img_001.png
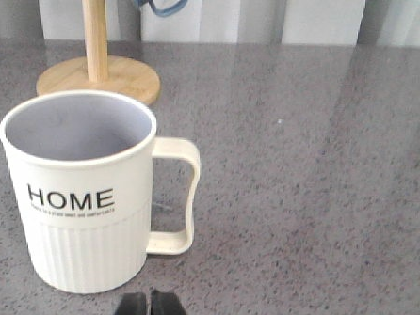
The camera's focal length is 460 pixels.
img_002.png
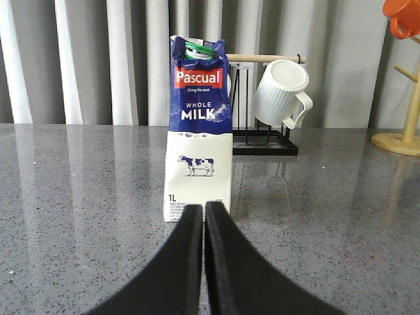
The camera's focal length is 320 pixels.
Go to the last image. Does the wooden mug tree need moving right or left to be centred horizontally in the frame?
left
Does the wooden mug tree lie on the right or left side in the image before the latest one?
left
